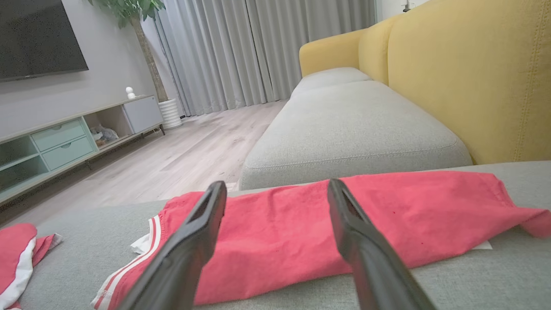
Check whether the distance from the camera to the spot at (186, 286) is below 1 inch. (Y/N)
N
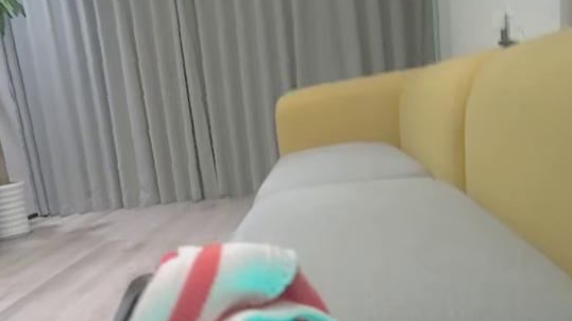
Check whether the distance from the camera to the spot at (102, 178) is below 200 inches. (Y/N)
Y
